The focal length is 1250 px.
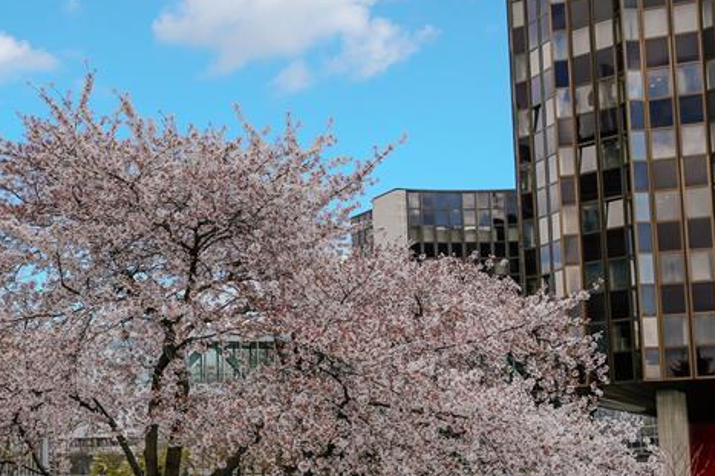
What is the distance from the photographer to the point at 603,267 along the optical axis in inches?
2294

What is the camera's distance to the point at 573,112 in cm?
6056

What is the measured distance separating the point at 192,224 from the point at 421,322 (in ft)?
13.6

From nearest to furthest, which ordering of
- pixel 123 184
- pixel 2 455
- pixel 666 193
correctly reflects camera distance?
pixel 123 184 → pixel 2 455 → pixel 666 193

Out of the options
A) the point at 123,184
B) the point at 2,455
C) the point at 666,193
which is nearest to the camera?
the point at 123,184

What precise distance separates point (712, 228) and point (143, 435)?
39606 millimetres

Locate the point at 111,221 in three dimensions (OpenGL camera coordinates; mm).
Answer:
(-4208, 290, -21171)

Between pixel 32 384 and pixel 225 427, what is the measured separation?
11.5 feet

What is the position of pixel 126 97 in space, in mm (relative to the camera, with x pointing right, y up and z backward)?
(-4124, 2518, -22185)

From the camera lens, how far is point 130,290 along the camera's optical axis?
21.2 metres

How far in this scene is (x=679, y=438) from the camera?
5629cm

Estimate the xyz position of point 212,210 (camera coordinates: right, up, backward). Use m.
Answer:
(-2.39, 0.45, -20.54)

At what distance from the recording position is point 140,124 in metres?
21.5

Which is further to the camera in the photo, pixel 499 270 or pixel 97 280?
pixel 499 270

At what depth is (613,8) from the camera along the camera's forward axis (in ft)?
194

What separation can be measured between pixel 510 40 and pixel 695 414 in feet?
68.3

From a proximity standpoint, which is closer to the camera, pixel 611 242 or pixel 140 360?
pixel 140 360

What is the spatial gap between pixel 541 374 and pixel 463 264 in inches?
134

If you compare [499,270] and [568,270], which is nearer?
[499,270]

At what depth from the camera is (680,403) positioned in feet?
186

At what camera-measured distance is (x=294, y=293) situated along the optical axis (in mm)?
20819

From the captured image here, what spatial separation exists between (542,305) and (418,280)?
2.87 m

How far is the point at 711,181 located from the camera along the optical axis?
56.4m
